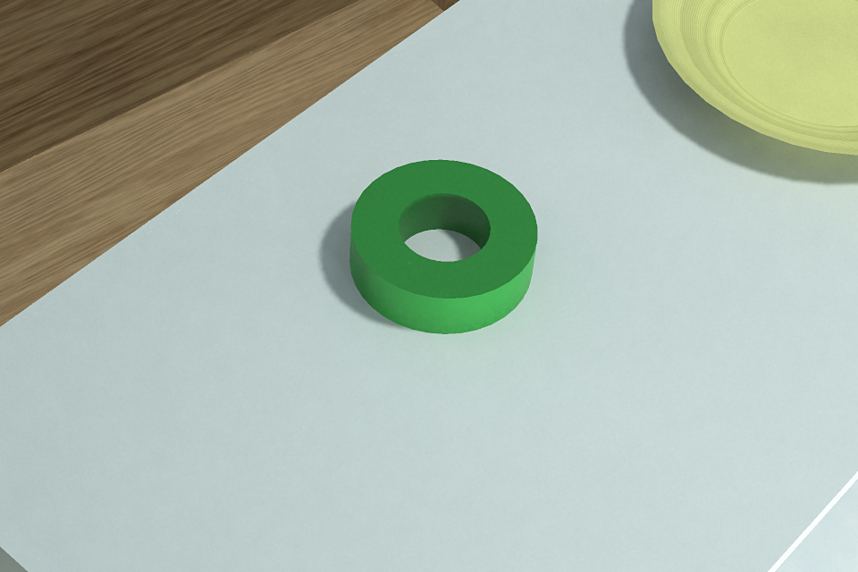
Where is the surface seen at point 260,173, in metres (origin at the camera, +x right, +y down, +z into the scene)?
(-0.062, -0.041, 0.652)

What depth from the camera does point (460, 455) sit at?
0.575m

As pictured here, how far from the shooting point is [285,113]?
129.3 cm

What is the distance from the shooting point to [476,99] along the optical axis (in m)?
0.684

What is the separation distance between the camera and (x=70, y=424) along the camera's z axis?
0.574 meters

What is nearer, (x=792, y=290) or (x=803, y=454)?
(x=803, y=454)

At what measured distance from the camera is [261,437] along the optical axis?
1.888ft

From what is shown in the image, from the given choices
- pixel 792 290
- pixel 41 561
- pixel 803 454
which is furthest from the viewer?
pixel 792 290

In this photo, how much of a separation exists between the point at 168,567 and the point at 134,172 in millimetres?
735

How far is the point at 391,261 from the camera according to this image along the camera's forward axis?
0.602m

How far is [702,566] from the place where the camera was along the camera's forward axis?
553 mm

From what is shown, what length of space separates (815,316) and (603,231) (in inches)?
3.19

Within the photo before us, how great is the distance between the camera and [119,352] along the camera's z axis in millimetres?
595

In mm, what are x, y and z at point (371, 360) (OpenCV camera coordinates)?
(-19, 25, 598)

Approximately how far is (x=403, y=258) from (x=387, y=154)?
7.1 centimetres

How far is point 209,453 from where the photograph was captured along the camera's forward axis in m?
0.570

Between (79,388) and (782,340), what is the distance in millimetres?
240

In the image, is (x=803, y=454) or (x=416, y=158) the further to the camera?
(x=416, y=158)

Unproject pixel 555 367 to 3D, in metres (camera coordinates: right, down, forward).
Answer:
(0.043, 0.028, 0.601)

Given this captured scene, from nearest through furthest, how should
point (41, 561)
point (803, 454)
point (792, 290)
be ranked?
1. point (41, 561)
2. point (803, 454)
3. point (792, 290)

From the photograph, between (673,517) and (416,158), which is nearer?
(673,517)

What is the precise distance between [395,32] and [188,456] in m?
0.827
